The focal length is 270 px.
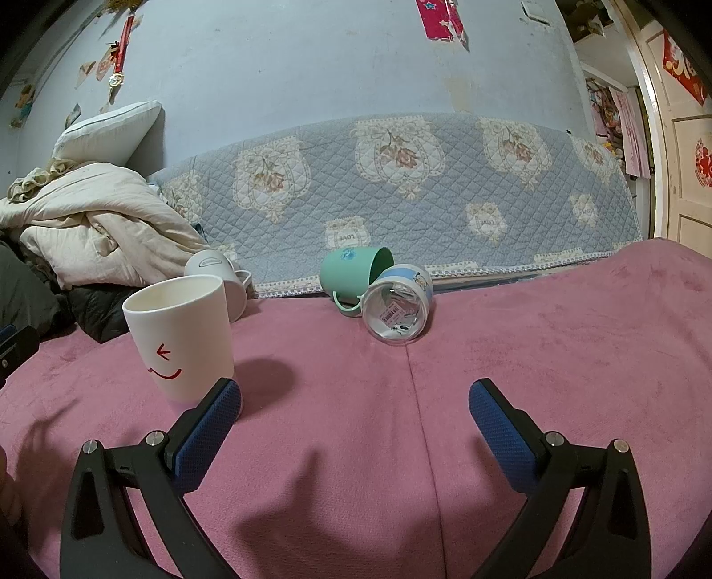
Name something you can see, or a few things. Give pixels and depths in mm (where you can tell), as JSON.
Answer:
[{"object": "green mug", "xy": [351, 276], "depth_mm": 375}, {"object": "clear blue-rimmed cup", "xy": [395, 309]}, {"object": "plain white mug", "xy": [211, 264], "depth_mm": 357}, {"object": "pink bed cover", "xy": [534, 356], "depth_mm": 214}]

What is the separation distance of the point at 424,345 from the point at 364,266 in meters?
0.134

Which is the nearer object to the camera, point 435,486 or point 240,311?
point 435,486

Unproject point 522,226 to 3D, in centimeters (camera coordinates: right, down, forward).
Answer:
(36.0, -15.9, 49.3)

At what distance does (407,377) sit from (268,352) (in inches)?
5.91

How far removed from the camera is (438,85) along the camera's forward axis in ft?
1.730

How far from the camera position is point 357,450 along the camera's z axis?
6.77 inches

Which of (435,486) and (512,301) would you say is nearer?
(435,486)

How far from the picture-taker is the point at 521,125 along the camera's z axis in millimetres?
475

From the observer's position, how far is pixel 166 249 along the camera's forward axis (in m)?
0.397

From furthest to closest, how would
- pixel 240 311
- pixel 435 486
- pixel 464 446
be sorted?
1. pixel 240 311
2. pixel 464 446
3. pixel 435 486

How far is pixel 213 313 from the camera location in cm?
15.8

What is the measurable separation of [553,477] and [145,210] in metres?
0.579

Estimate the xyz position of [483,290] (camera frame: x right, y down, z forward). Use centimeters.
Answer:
(20.5, -1.6, 40.5)

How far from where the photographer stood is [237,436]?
0.171 meters

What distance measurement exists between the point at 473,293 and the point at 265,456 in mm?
362

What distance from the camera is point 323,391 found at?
0.231m

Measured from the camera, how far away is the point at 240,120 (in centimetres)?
59.0
